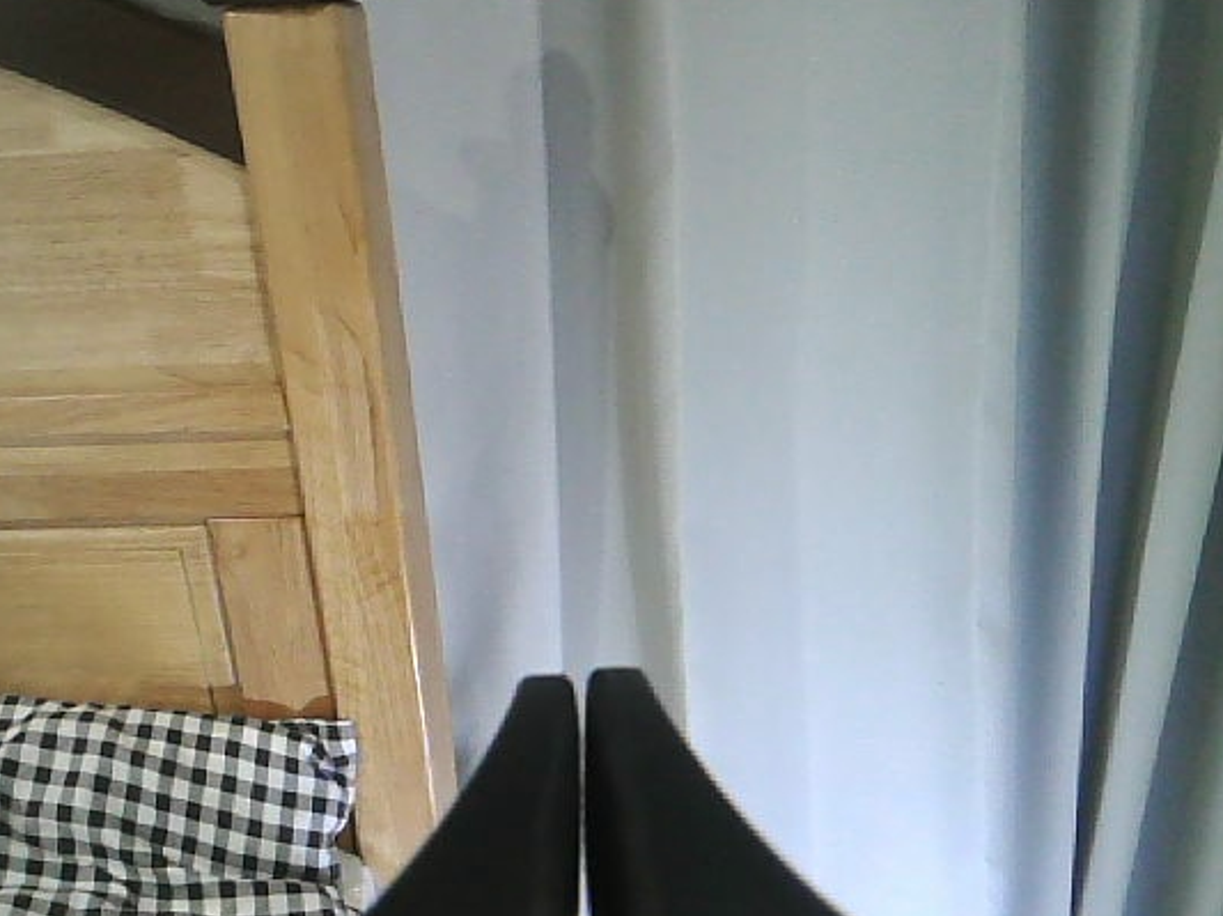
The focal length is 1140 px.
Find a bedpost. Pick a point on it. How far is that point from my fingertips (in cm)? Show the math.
Where the fingertips would meet: pixel (579, 753), depth ≈ 12.0 cm
Bedpost: pixel (301, 58), depth ≈ 59.6 cm
Ahead = object depth - fingertip depth = 59.6 - 12.0 = 47.6 cm
Right of the fingertips ≈ -14.3 cm
Down from the fingertips ≈ -24.3 cm
Straight-line distance = sqrt(ahead^2 + right^2 + down^2) = sqrt(47.6^2 + (-14.3)^2 + (-24.3)^2) = 55.3 cm
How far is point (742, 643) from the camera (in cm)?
79.3
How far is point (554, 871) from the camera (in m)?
0.083
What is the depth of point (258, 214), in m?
0.633
